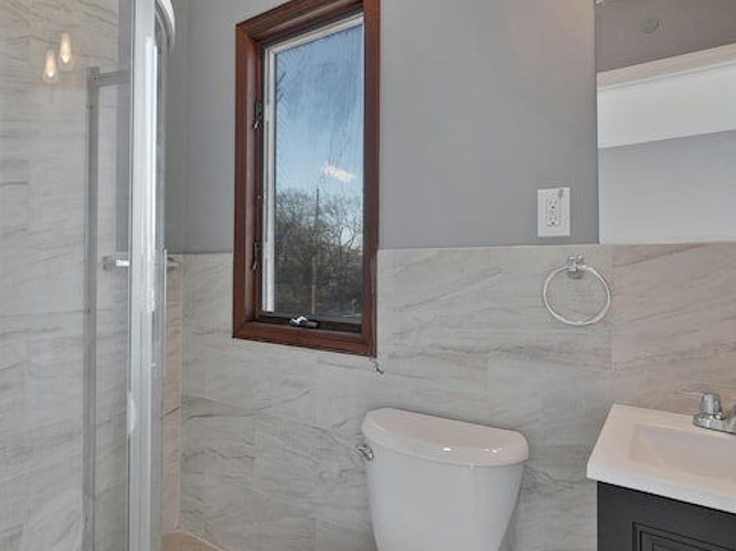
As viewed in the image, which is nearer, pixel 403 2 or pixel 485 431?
pixel 485 431

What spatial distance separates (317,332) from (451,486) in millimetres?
745

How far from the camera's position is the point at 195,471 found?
2.08 meters

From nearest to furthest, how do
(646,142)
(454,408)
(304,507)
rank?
1. (646,142)
2. (454,408)
3. (304,507)

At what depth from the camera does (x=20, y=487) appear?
114 centimetres

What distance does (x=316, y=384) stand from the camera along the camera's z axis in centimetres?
168

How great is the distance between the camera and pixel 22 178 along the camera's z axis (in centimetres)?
114

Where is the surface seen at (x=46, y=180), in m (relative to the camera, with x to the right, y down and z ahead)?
(-0.78, -0.23, 1.17)

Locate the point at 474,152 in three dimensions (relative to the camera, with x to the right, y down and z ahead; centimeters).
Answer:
(30, -35, 137)

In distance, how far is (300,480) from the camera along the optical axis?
1718 mm

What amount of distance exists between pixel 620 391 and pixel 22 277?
1.44 m

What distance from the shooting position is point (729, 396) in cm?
105

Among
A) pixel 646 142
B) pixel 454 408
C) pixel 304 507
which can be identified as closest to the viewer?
pixel 646 142

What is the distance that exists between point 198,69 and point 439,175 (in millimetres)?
1327

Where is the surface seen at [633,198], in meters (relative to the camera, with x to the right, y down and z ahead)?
(0.63, -0.18, 1.17)

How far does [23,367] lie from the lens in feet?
3.78

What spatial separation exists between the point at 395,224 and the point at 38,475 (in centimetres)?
114

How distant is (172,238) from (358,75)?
107cm

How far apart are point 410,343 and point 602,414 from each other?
54 cm

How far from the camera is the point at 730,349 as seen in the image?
1.06 meters

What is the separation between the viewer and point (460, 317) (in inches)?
53.8

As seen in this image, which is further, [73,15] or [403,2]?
[403,2]

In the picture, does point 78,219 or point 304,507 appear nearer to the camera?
point 78,219
